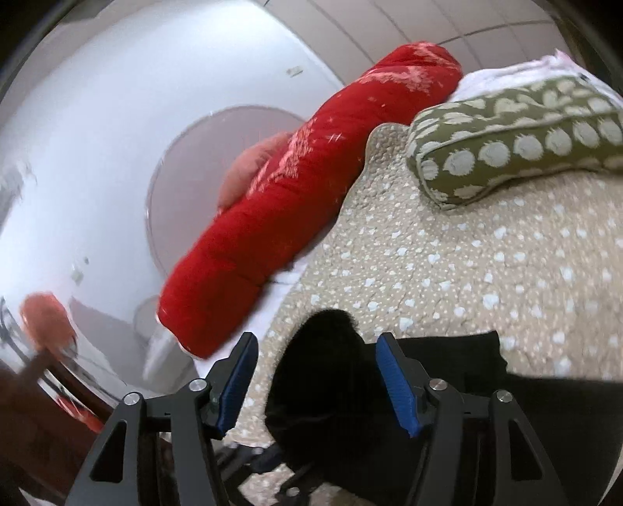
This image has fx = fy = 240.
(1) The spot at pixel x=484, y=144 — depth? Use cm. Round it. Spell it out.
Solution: twenty centimetres
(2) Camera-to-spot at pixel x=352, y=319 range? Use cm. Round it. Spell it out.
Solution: twenty-nine centimetres
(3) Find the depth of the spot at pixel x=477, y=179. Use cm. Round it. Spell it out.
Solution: twenty-three centimetres
